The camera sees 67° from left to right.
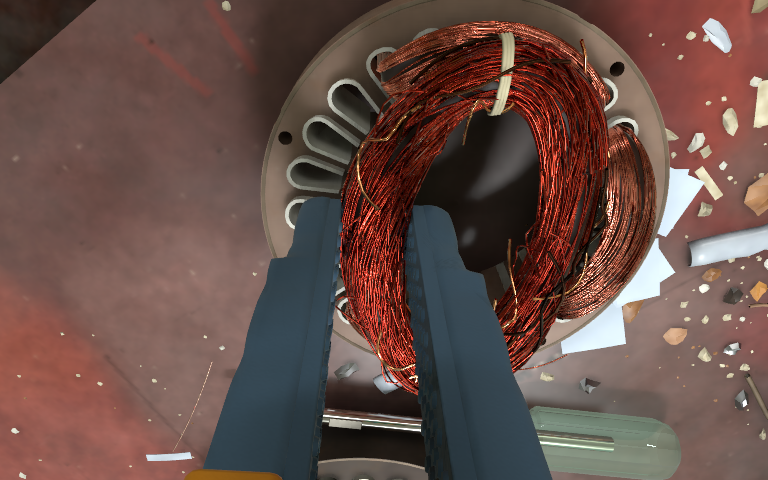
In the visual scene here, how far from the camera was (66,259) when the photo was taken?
8.97 inches

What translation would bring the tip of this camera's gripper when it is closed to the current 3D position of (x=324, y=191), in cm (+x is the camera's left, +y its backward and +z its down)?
(1.5, -0.9, -1.1)

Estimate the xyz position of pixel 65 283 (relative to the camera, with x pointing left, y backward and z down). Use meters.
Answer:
(0.127, -0.233, 0.017)

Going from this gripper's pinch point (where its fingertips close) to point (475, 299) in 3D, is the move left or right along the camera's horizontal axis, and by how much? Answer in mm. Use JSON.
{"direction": "right", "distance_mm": 22}

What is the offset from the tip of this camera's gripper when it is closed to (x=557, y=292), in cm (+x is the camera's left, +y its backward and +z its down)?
(-5.3, -0.2, 1.9)

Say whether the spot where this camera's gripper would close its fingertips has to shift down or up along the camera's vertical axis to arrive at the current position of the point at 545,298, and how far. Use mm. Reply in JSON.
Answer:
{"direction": "down", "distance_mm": 20}

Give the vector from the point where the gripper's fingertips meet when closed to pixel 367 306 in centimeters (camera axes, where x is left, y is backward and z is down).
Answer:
(0.2, -0.1, 2.3)

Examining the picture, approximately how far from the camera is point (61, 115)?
0.665 ft

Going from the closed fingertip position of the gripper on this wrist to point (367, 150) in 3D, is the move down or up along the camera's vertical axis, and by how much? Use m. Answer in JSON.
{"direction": "up", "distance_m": 0.020}

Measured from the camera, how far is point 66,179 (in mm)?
213

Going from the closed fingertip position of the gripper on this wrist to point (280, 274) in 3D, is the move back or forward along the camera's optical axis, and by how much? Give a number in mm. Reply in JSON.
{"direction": "back", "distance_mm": 46}

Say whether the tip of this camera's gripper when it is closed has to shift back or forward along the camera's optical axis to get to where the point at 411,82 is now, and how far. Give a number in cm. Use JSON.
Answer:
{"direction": "back", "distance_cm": 2.0}

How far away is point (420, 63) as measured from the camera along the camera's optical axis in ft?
0.503

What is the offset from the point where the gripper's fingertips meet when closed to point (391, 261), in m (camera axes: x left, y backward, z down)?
(-0.005, 0.006, 0.009)

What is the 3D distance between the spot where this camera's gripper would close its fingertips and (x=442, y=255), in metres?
0.036

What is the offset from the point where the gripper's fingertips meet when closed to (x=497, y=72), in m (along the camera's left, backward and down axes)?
(-0.030, 0.030, -0.036)

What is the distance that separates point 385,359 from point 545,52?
0.098 m

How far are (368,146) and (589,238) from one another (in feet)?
0.214

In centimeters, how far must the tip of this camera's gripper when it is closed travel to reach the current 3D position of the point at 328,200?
1.7

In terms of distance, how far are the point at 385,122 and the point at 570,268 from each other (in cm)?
6.8
